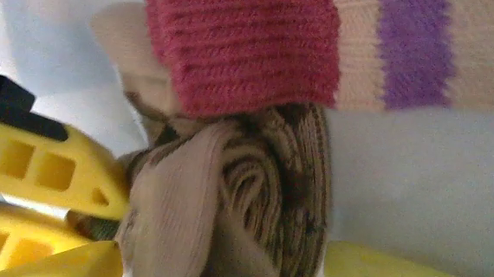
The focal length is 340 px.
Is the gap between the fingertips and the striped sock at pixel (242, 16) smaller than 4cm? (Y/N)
N

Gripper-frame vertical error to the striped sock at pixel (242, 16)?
up: 6.3cm

